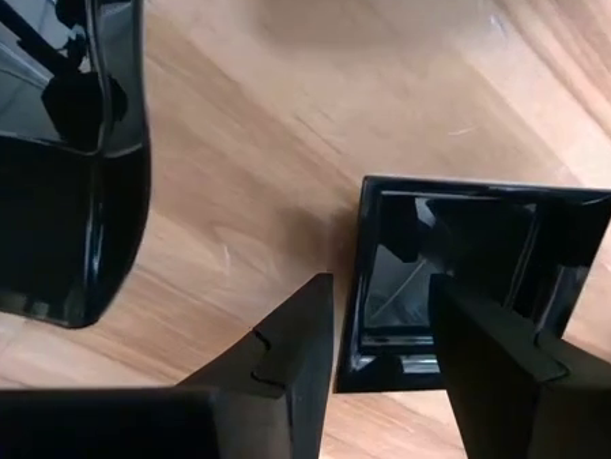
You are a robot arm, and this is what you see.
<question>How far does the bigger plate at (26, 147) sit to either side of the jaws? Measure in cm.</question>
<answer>7.7 cm left</answer>
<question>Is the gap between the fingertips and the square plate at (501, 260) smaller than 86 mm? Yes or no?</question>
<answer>yes</answer>
